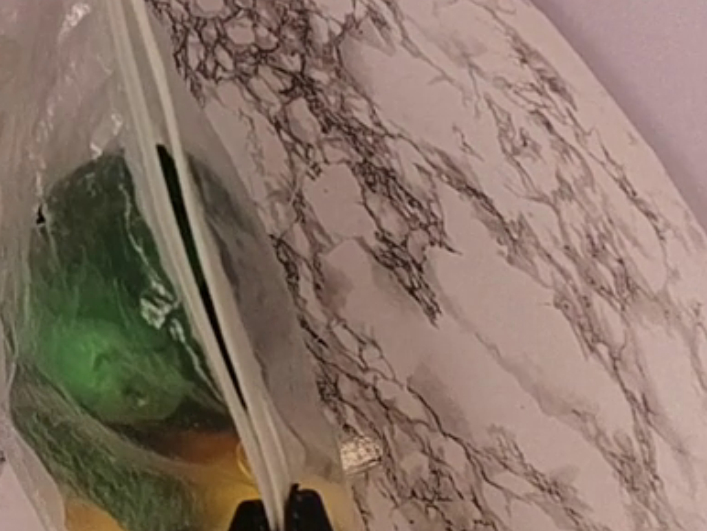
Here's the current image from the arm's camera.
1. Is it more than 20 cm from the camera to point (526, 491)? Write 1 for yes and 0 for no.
1
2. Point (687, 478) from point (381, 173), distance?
Approx. 32.0 cm.
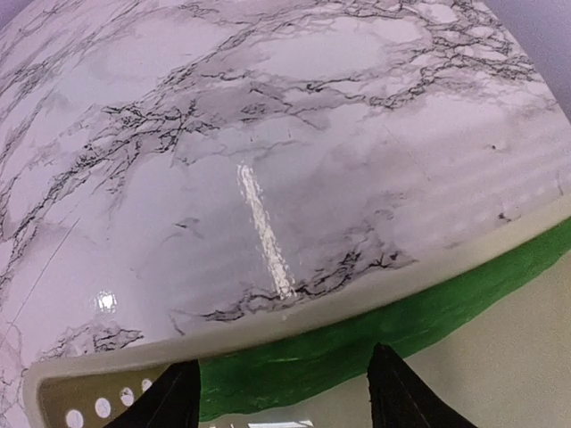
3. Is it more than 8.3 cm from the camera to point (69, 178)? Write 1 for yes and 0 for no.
1
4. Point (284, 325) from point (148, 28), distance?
Approx. 23.6 cm.
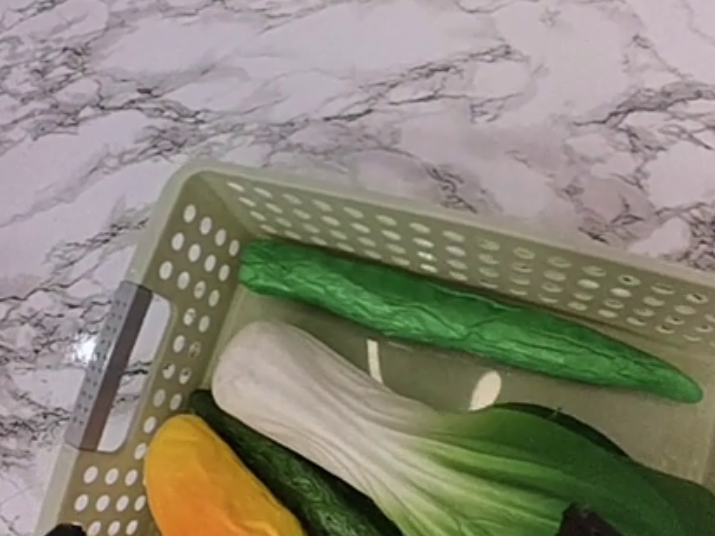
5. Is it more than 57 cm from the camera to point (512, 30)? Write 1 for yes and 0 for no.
0
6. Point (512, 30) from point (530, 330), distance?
Approx. 19.7 cm.
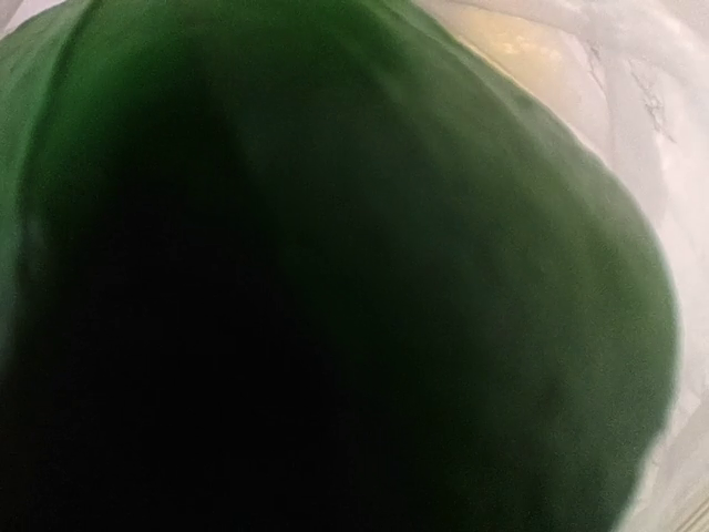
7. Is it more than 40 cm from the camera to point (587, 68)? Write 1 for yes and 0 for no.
0
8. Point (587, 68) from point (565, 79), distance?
Approx. 2.1 cm.
